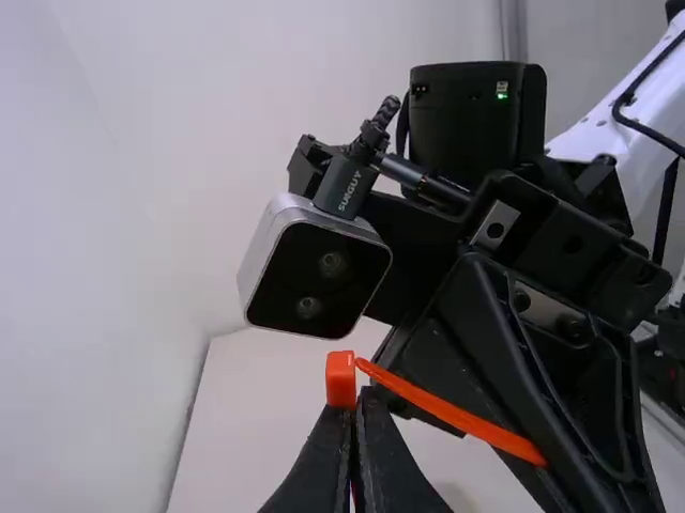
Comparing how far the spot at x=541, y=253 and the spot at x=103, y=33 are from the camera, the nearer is the spot at x=541, y=253.
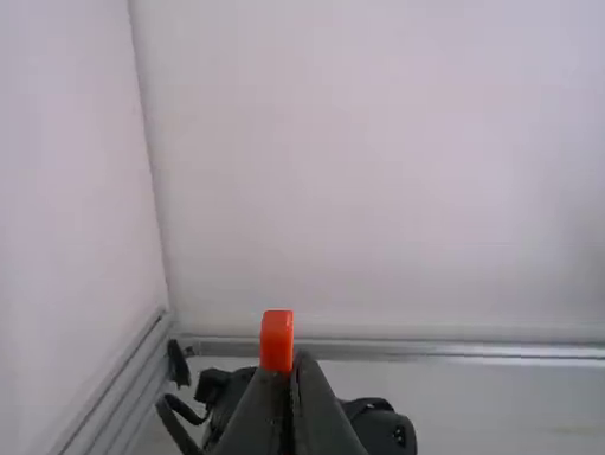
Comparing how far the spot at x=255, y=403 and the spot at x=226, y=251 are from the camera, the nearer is the spot at x=255, y=403.
